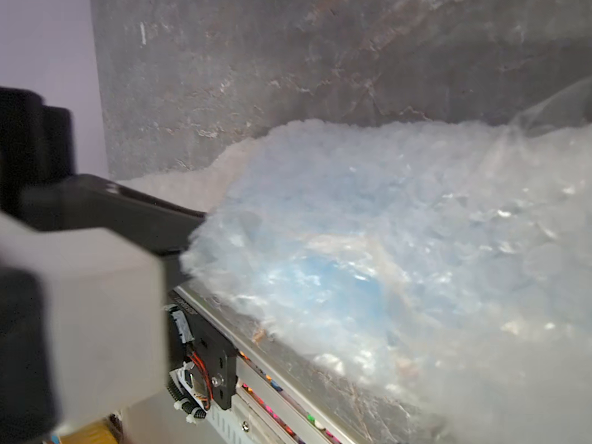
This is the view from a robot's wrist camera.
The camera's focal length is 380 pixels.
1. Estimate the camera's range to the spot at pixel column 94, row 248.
About 8.9 cm.
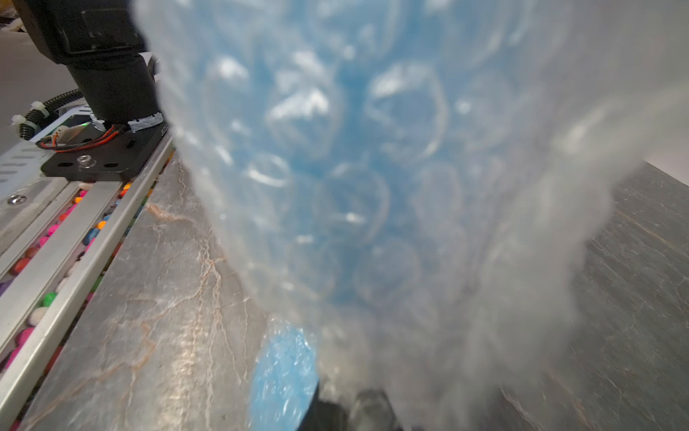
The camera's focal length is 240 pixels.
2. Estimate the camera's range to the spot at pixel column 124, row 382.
About 12.7 cm.
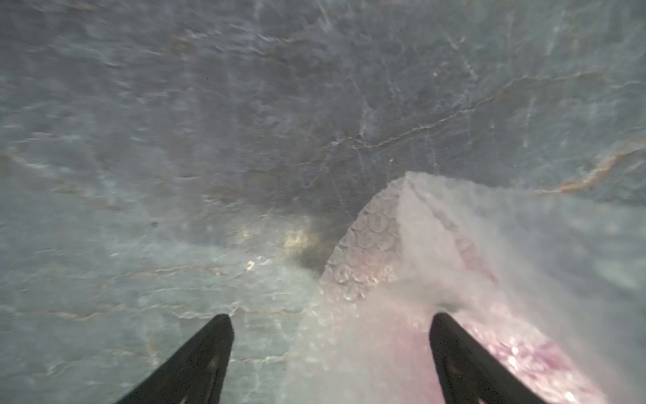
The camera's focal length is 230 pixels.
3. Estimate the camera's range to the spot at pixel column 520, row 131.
About 11.0 cm.
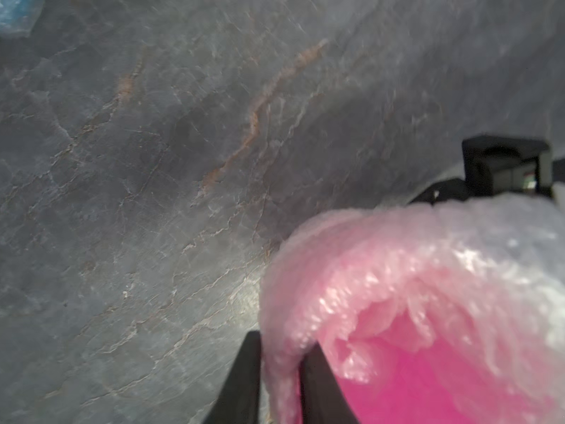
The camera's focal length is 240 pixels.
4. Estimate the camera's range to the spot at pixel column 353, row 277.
About 7.7 cm.
